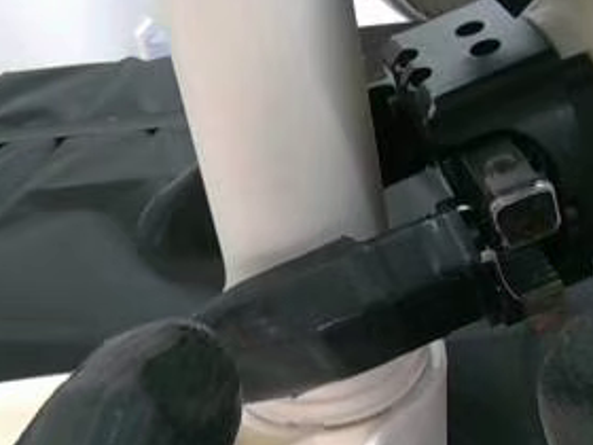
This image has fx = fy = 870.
What's the distance to pixel (37, 422) from the camera position? 7.5 centimeters.
is pixel (505, 94) more distant from the lens than pixel (447, 426)
(Y/N) N.
What's the distance from my viewpoint to pixel (570, 60)? 16.5 centimeters.
Now find how far pixel (234, 145) is from pixel (418, 119). 3.8 centimeters.
If I'm looking through this camera, how far away is pixel (234, 145)? 17.6 centimeters.
How far does pixel (246, 202) lie from the point of view of this shot? 18.0 centimeters.
